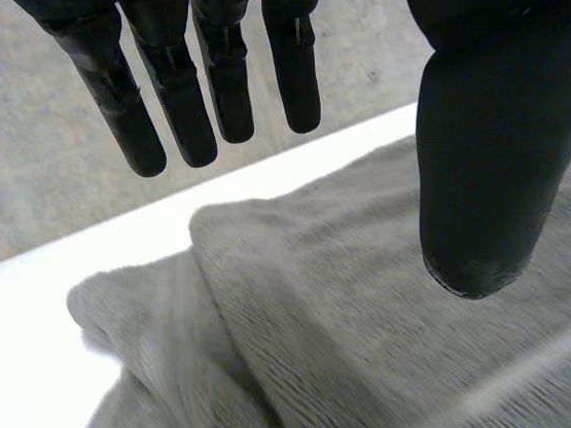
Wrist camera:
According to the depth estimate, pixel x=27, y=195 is 24.9 inches from the camera.
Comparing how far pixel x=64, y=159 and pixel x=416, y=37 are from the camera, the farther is pixel x=416, y=37.
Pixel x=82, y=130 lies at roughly 24.8 inches from the camera.
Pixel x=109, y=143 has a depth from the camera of 25.4 inches.
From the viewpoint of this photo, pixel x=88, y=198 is 26.0 inches away.
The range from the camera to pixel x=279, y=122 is 28.3 inches.
